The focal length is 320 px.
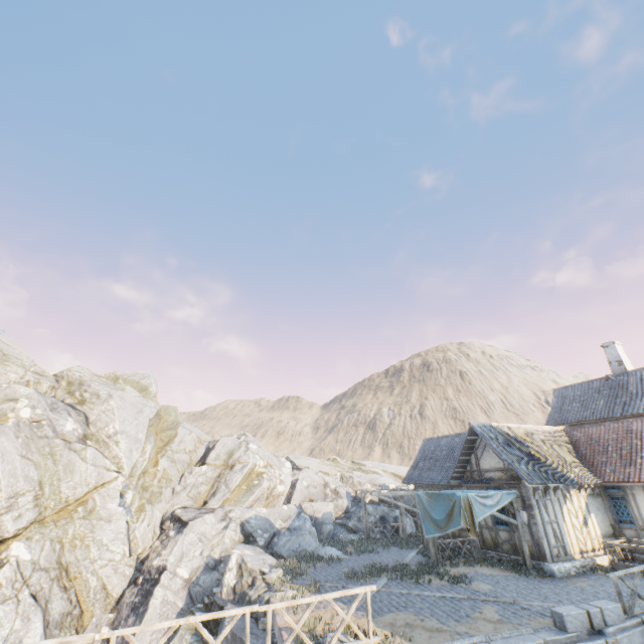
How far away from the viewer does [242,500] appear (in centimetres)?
2133

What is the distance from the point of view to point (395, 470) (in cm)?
3912

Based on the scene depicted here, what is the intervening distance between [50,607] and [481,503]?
19.3m

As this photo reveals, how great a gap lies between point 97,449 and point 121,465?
1.72m

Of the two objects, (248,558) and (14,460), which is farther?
(14,460)

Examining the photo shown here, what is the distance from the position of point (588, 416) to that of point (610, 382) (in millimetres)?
3093

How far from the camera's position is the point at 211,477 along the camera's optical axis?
76.0 ft

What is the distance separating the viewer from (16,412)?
17672 millimetres

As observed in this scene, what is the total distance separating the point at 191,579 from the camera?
53.5 ft

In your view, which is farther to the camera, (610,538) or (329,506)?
(329,506)

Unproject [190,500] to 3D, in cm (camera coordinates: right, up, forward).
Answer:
(-862, -1173, 2114)

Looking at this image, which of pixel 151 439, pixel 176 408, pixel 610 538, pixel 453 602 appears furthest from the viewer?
pixel 176 408

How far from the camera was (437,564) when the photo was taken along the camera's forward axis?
15109 millimetres

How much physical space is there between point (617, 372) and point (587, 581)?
1604 cm

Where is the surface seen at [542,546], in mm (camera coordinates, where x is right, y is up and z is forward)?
(9587, -9762, 13977)

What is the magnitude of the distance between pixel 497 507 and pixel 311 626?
951 centimetres

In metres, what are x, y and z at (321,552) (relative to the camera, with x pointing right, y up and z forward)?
(-0.03, -12.47, 17.39)

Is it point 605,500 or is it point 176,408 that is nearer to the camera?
point 605,500

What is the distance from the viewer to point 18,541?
47.4ft

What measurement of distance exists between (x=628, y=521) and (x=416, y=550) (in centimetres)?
1032

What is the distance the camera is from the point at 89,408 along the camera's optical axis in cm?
2184

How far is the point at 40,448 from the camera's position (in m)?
17.3

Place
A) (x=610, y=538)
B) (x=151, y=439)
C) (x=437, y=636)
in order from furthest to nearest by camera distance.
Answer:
(x=151, y=439)
(x=610, y=538)
(x=437, y=636)
